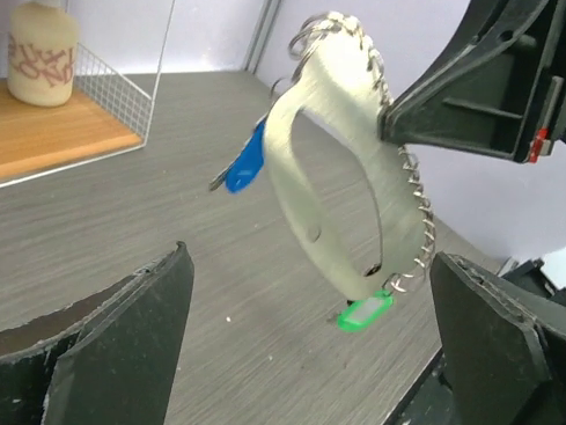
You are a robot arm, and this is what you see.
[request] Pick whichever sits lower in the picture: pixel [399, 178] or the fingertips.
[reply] the fingertips
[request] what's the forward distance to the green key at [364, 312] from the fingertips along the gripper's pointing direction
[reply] approximately 3.9 centimeters
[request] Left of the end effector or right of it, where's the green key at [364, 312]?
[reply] right
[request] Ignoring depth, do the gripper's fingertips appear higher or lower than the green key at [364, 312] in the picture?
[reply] higher
